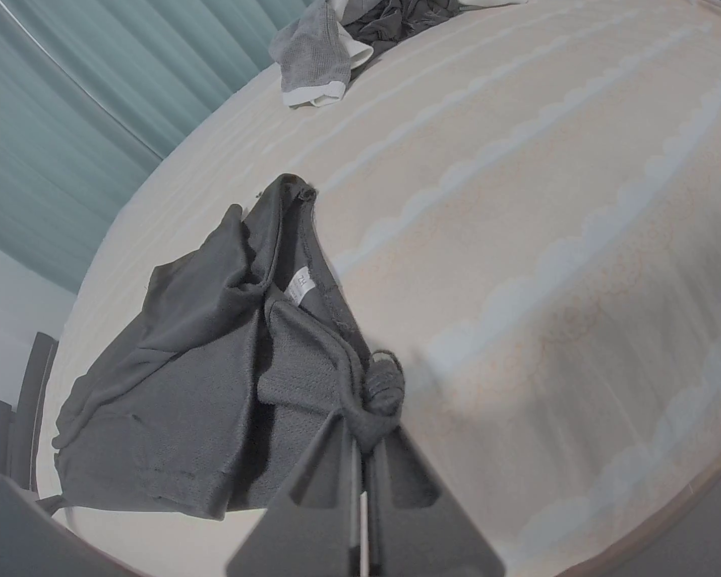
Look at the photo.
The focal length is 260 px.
the spot at (x=531, y=244)/the spot at (x=196, y=221) closer to camera: The spot at (x=531, y=244)
distance camera to the spot at (x=155, y=232): 39 cm
the spot at (x=466, y=410) camera range: 9 cm
point-to-point distance the spot at (x=466, y=410)–the spot at (x=417, y=393): 2 cm
d(the spot at (x=164, y=406), the spot at (x=155, y=232)): 38 cm
the spot at (x=459, y=90) depth estimate: 18 cm
which nearer the spot at (x=417, y=393) vs the spot at (x=164, y=406): The spot at (x=417, y=393)
